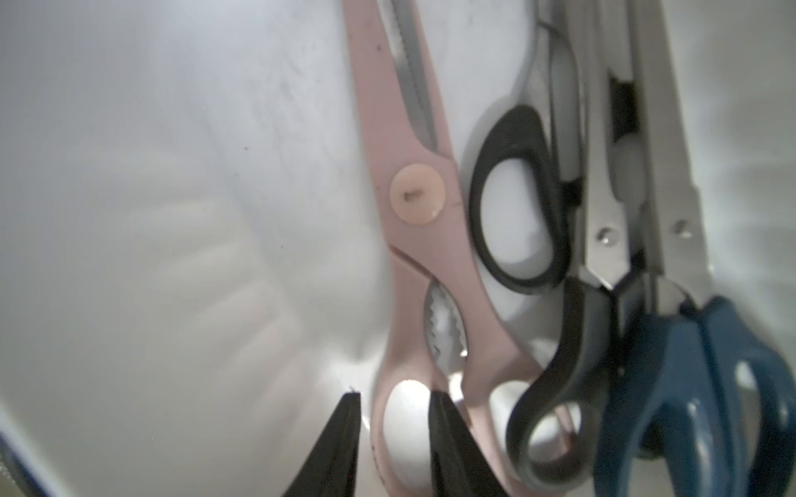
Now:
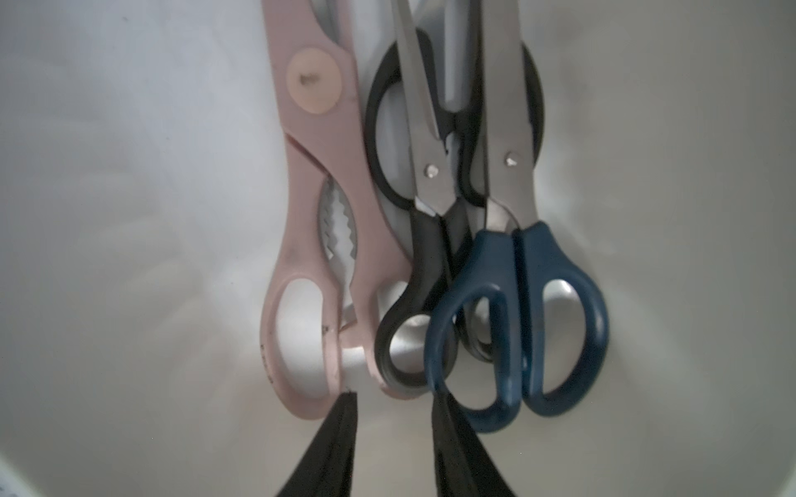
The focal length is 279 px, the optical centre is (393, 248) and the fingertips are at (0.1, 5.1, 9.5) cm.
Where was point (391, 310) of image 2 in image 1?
[528, 401]
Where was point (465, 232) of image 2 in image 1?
[637, 309]
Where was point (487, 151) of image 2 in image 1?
[655, 221]
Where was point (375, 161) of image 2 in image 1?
[484, 248]
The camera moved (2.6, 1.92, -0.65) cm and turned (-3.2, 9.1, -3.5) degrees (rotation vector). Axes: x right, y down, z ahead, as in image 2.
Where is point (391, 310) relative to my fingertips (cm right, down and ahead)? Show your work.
In image 1: (528, 401)
Lens distortion: small
Corrected for the turn = (528, 401) rotated by (3.2, -9.1, 3.5) degrees = (466, 379)
Parallax in x = 466 − 391 = 75 px
Pixels from centre = 466 − 393 = 73 px
Depth = (focal length × move right − pixels from centre × move ahead) ÷ parallax = (279 × 2.6 − 73 × (-0.65)) ÷ 75 = (725.4 − (-47.45)) ÷ 75 = 772.85 ÷ 75 = 10.3 cm
Right of the camera ≈ -0.1 cm
Down from the camera ≈ 2.1 cm
Offset = (right, down, depth) − fingertips = (-0.1, 2.1, 10.3) − (0.1, 5.1, 9.5) = (-0.2, -3.0, 0.8) cm
Between the fingers? no
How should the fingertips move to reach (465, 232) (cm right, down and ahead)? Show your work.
In image 1: (637, 309)
Lens distortion: small
Corrected for the turn = (637, 309) rotated by (3.2, -9.1, 3.5) degrees = (563, 299)
Parallax in x = 563 − 465 = 98 px
Pixels from centre = 563 − 393 = 170 px
Depth = (focal length × move right − pixels from centre × move ahead) ÷ parallax = (279 × 2.6 − 170 × (-0.65)) ÷ 98 = (725.4 − (-110.5)) ÷ 98 = 835.9 ÷ 98 = 8.5 cm
Right of the camera = (x − centre x) × depth ÷ focal length = (465 − 393) × 8.5 ÷ 279 = 2.2 cm
Down from the camera = (y − centre y) × depth ÷ focal length = (232 − 248) × 8.5 ÷ 279 = -0.5 cm
Offset = (right, down, depth) − fingertips = (2.2, -0.5, 8.5) − (0.1, 5.1, 9.5) = (2.1, -5.6, -1.0) cm
Between the fingers? no
